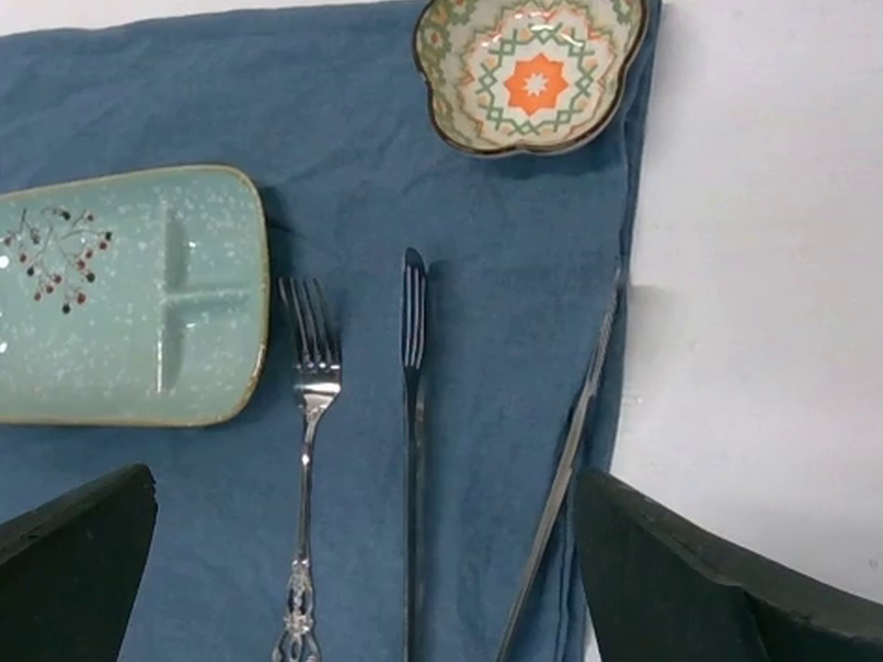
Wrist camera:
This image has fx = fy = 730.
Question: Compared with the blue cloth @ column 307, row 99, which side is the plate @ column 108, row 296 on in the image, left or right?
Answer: Left.

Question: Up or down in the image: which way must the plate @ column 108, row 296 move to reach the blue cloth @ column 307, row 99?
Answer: Up.

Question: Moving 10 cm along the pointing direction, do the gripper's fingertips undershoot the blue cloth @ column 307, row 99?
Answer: Yes.

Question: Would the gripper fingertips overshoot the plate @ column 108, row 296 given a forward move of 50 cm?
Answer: Yes.

